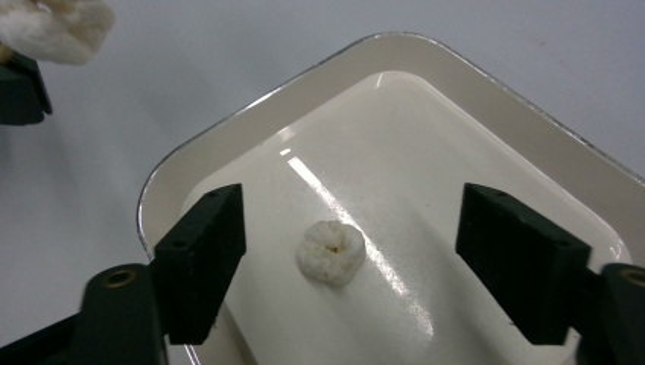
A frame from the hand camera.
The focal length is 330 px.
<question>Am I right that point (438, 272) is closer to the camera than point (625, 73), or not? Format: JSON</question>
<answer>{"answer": true}</answer>
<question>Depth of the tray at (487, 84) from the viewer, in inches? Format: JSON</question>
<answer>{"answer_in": 5.4}</answer>
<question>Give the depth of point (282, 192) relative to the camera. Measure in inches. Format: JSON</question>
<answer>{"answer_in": 5.6}</answer>
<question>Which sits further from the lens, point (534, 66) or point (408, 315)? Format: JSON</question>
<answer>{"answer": "point (534, 66)"}</answer>
